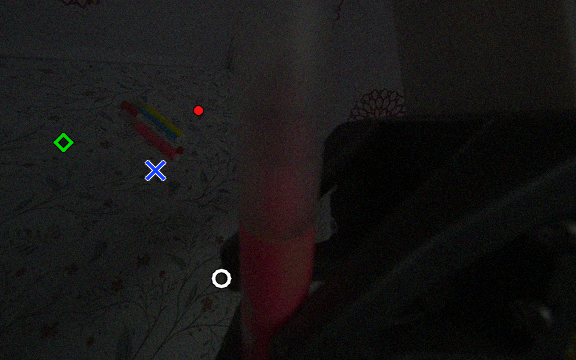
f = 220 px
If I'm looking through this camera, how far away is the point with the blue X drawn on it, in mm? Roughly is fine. 355
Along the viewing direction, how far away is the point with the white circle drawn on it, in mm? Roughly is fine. 301
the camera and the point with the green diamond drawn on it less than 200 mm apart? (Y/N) N
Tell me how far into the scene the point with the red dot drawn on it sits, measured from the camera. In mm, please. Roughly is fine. 522
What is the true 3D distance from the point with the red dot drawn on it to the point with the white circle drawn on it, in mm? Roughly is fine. 386
